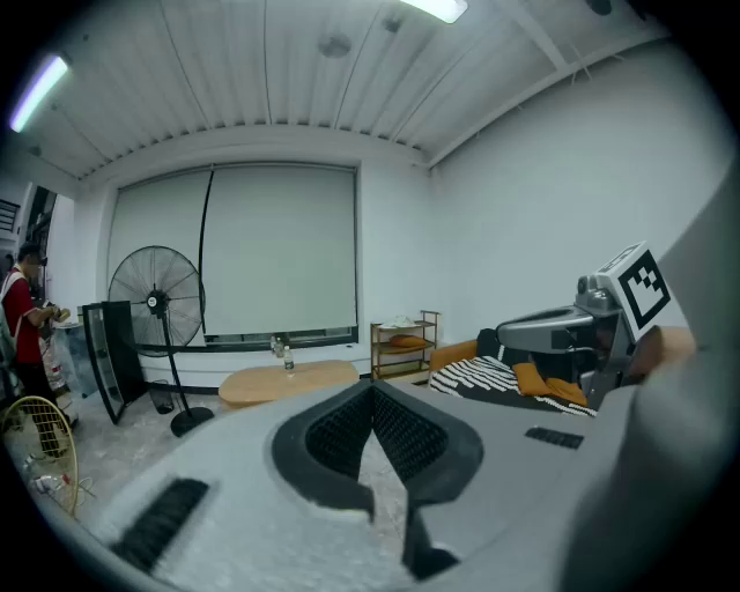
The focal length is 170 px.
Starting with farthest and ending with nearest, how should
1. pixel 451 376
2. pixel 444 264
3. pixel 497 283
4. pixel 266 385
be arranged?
pixel 444 264
pixel 497 283
pixel 451 376
pixel 266 385

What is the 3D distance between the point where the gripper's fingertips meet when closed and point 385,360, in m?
2.010

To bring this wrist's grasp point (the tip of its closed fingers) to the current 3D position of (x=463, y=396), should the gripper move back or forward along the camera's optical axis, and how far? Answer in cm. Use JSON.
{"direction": "forward", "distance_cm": 98.2}

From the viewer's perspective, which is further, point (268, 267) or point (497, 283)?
point (268, 267)

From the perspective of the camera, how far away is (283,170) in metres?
1.678

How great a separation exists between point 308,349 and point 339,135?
8.460 feet

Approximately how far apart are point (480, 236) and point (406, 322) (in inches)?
48.57

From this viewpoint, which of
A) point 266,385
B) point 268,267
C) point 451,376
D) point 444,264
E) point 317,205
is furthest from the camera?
point 444,264

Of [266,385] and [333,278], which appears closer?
[266,385]

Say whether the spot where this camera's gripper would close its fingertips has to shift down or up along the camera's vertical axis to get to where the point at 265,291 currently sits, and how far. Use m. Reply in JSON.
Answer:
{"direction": "up", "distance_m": 0.096}

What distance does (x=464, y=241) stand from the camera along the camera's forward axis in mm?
1857

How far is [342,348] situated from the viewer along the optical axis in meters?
1.995

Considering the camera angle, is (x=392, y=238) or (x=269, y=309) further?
(x=392, y=238)

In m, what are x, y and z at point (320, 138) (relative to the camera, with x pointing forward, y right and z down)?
(1.558, -0.584, -1.811)

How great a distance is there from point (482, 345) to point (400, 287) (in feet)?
3.571

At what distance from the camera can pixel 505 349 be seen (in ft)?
4.334

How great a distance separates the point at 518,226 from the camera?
1.265 m

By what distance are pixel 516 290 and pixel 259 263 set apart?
2.574 metres

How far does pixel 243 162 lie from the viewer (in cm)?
148.2

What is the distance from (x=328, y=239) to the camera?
6.333 feet

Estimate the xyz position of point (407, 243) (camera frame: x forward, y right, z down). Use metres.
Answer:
(2.043, 0.432, -0.637)

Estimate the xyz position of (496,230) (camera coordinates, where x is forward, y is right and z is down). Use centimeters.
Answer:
(147.9, 125.0, -65.6)

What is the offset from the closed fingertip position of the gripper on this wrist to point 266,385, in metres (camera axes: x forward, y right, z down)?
(0.919, -0.738, 0.570)

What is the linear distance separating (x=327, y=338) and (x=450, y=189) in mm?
2510

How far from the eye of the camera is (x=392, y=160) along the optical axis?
192.3 cm

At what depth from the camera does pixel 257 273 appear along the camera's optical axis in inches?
65.92

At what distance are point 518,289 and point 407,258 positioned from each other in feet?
4.034
